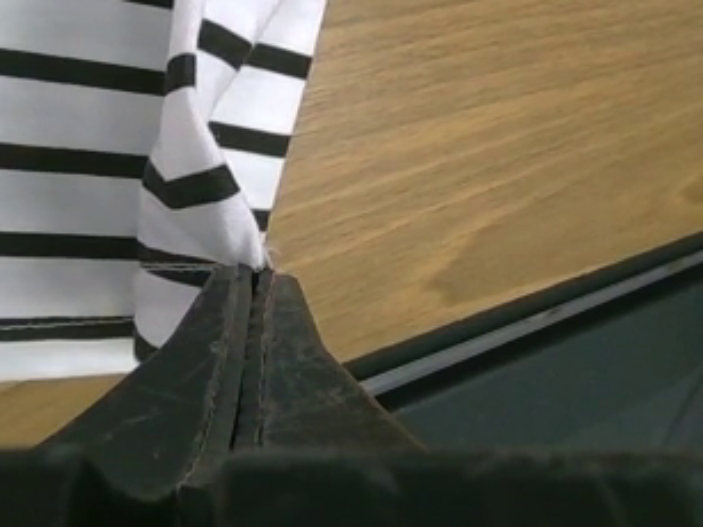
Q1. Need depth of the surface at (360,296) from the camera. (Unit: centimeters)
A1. 24.2

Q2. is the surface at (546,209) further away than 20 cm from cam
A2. yes

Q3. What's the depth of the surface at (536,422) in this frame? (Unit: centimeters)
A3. 30.3

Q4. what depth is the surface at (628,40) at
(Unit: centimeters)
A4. 26.6

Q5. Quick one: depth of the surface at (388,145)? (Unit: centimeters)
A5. 22.9

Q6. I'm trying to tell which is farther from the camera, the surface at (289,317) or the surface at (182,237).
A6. surface at (182,237)

